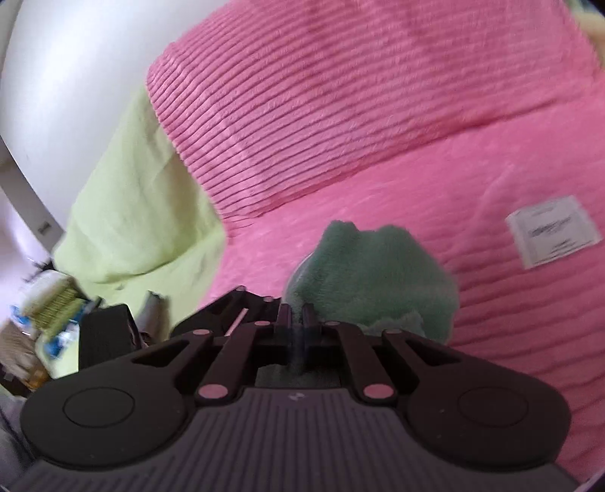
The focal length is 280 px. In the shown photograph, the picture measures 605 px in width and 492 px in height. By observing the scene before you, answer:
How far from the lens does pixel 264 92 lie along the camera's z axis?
0.438 m

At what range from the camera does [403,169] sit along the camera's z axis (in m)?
0.401

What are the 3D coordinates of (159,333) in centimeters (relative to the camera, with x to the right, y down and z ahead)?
(-28.7, 19.4, 52.0)

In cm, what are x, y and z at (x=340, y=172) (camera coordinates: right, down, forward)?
(7.8, -12.3, 49.2)

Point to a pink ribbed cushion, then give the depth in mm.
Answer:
(340, 95), 409 mm

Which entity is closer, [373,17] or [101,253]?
[373,17]

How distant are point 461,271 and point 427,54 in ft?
1.117

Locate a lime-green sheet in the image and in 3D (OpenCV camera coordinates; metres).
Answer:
(140, 212), at (-0.468, -0.085, 0.755)

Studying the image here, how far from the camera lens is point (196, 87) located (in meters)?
0.470

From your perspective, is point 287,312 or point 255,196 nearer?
point 287,312

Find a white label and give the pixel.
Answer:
(554, 231)

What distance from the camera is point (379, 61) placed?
0.364 meters

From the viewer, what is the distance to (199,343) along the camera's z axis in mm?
76

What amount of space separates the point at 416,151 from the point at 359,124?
0.340ft

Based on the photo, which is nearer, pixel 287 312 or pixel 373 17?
pixel 287 312

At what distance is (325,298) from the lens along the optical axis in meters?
0.134

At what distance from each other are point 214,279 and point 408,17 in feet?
1.949

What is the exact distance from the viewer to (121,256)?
3.165 ft

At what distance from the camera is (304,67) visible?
40.0cm

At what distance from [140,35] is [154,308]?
2.857 feet
